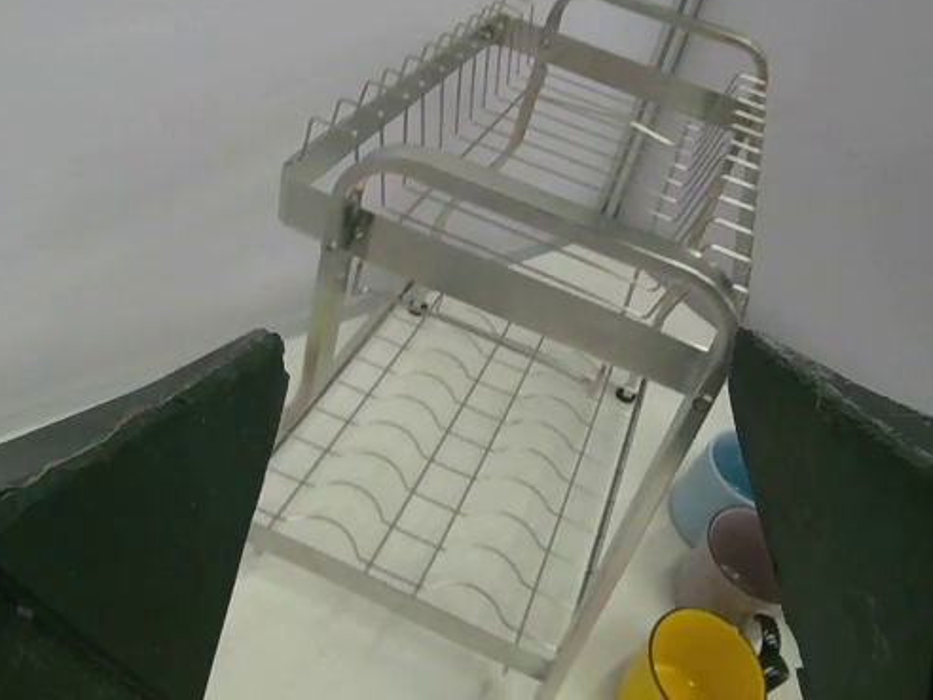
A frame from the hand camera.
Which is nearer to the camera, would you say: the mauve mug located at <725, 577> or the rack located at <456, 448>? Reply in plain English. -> Going with the mauve mug.
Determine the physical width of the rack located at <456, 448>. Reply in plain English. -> Around 23.7 centimetres, I'd say.
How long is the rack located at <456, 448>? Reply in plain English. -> I make the rack located at <456, 448> about 51.7 centimetres.
